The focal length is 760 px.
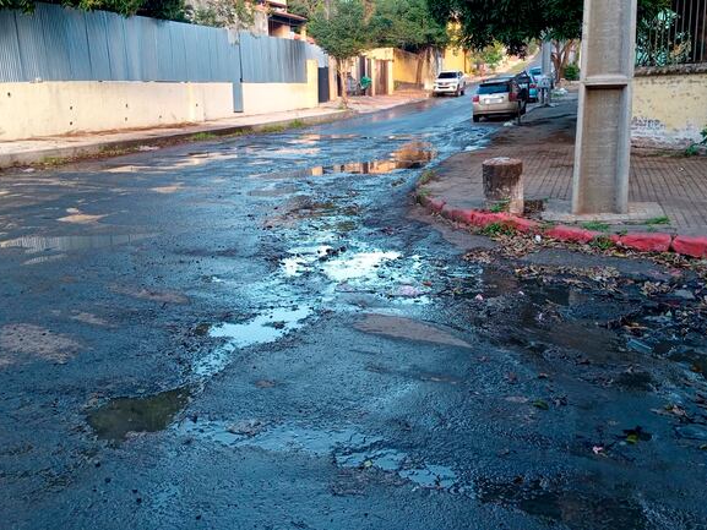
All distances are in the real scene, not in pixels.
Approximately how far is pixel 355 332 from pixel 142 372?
5.19 ft

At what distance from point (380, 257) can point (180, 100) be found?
23698 millimetres

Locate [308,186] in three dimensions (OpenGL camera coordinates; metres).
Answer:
(-0.80, 1.39, -13.43)

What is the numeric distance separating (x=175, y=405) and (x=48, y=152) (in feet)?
51.6

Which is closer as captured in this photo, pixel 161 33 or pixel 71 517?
pixel 71 517

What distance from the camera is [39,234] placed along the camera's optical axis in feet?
30.7

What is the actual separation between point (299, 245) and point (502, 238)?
91.7 inches

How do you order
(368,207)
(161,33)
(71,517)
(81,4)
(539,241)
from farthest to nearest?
1. (161,33)
2. (81,4)
3. (368,207)
4. (539,241)
5. (71,517)

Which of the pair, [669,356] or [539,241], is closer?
[669,356]

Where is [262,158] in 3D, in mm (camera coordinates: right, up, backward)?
(-2190, 2575, -18345)

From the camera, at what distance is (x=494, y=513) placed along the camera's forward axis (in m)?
3.31

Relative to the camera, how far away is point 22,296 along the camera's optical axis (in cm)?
661

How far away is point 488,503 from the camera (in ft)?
11.1

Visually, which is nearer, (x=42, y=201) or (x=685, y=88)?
(x=42, y=201)

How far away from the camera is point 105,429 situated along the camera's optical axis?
13.6 feet

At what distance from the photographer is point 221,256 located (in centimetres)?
808

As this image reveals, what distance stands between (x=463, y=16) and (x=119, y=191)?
10.6 metres

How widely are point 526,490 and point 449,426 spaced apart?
27.8 inches

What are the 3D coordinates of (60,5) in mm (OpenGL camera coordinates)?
(-8694, 7712, -22554)

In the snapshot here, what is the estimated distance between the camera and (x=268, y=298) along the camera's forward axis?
258 inches

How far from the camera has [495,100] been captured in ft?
94.7

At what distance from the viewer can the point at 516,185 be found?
9600 millimetres

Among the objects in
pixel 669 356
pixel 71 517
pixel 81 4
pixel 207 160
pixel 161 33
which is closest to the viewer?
pixel 71 517
